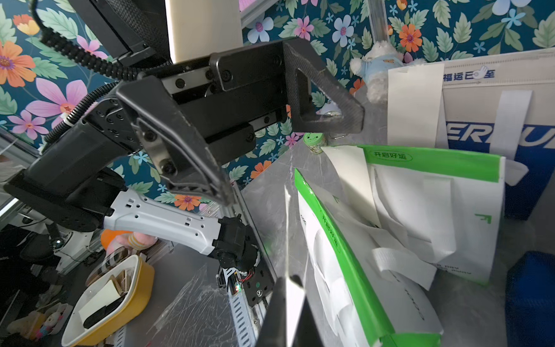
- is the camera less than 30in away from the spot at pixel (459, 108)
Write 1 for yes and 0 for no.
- 1
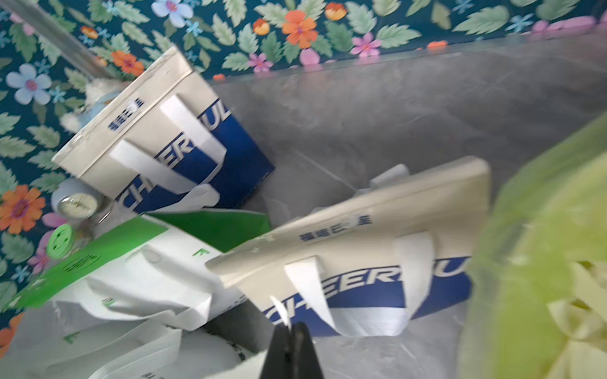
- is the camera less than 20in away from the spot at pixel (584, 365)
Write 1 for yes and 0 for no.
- 1
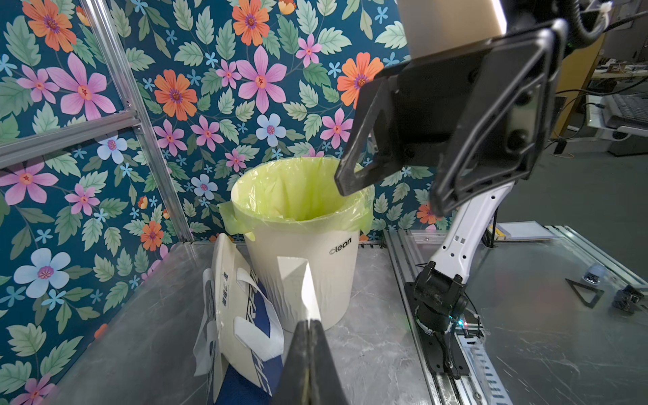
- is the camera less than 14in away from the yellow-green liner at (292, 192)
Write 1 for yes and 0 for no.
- 0
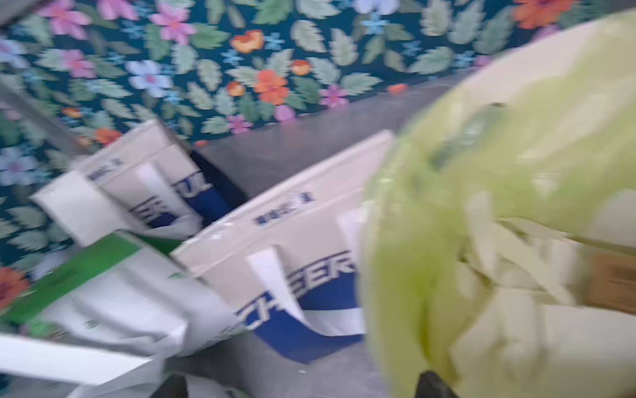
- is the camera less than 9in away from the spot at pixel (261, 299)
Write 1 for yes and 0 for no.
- 0
